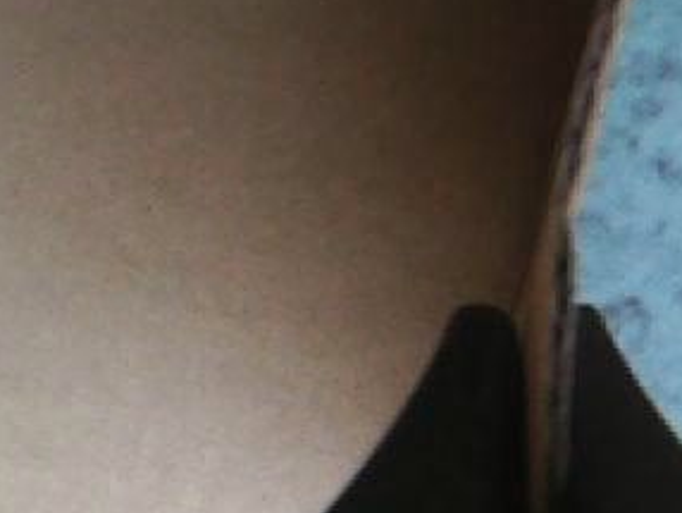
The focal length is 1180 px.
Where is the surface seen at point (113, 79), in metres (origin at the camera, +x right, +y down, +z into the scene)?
(-0.026, -0.020, 0.140)

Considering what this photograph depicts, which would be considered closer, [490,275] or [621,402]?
[621,402]

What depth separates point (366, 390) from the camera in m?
0.16

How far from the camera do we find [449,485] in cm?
8.8

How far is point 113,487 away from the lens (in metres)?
0.16

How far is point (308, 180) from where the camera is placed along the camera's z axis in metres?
0.15

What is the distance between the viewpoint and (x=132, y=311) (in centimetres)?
15.1

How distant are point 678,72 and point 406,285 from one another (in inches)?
1.85

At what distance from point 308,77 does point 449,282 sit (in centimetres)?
3.5

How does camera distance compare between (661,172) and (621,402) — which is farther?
(661,172)

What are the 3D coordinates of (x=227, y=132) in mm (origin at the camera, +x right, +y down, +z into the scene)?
(-14, -15, 145)

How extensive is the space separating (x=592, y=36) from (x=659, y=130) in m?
0.02

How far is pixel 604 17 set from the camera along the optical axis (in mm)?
150

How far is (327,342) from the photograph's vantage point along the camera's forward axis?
0.520 feet

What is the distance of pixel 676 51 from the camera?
0.15m

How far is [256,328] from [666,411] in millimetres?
64

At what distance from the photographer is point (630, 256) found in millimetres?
166

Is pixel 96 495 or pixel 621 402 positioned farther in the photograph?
pixel 96 495

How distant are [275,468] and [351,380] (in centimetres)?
1.5

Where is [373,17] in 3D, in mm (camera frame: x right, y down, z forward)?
(4, -29, 144)

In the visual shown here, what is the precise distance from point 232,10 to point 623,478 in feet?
0.25
